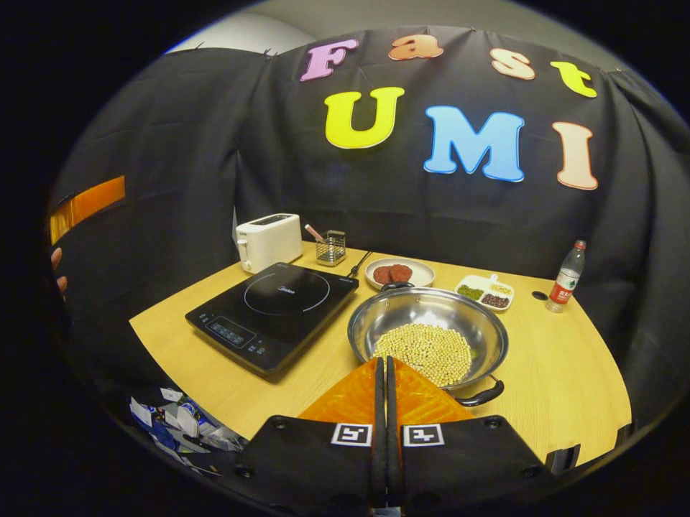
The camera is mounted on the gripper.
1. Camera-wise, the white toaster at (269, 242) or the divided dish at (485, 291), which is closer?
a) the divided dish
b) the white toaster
a
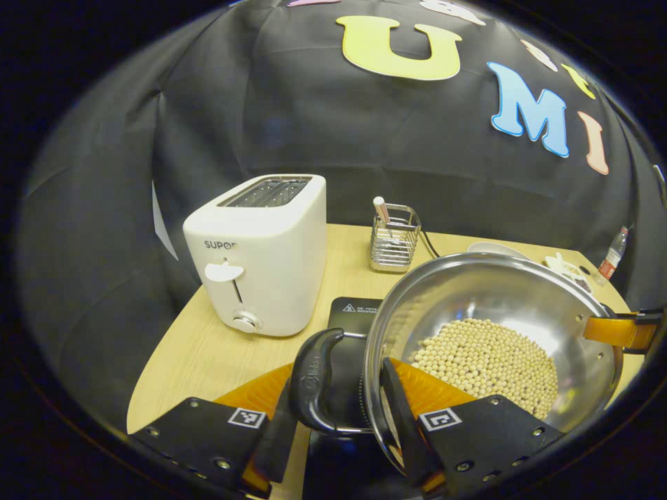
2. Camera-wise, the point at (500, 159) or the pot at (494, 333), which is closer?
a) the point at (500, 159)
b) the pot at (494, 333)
b
